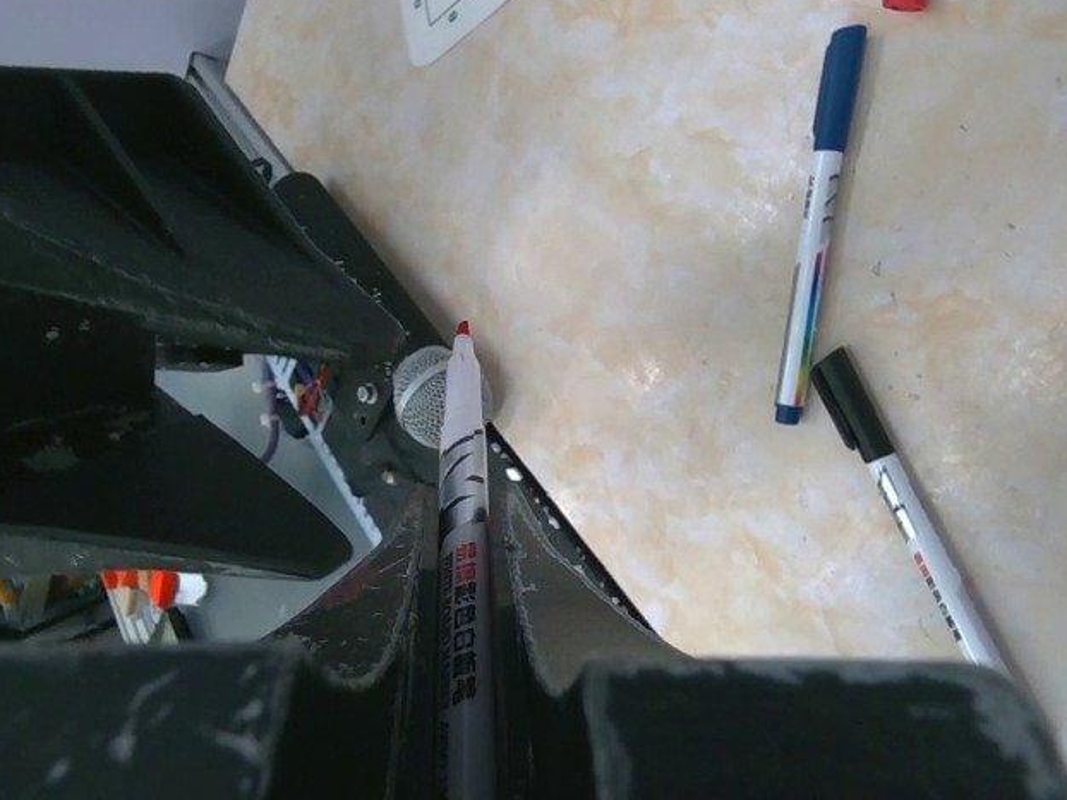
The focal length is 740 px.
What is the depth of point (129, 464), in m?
0.169
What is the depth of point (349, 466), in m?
0.490
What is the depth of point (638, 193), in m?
0.331
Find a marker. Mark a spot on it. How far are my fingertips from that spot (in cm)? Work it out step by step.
Where the fingertips would meet: pixel (472, 495), depth ≈ 14.9 cm
Marker: pixel (848, 40), depth ≈ 25.5 cm
Forward = object depth - fingertip depth = 25.5 - 14.9 = 10.6 cm
Right of the fingertips ≈ 12.7 cm
Down from the fingertips ≈ -14.3 cm
Total distance = √(forward² + right² + down²) = √(10.6² + 12.7² + (-14.3)²) = 21.9 cm
